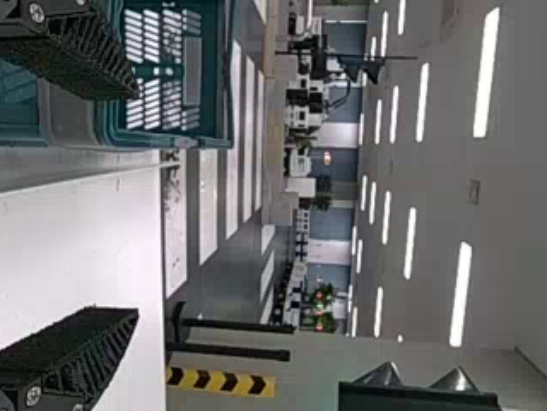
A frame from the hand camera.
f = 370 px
- In this image, which is closer: the point at (407, 218) or the point at (139, 221)? Format: JSON
- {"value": "point at (139, 221)"}
- In this image, which is closer: the point at (279, 288) or the point at (527, 261)? Format: JSON
- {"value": "point at (527, 261)"}
- In this image, which is closer: the point at (293, 50) or the point at (539, 81)? Format: JSON
- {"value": "point at (539, 81)"}
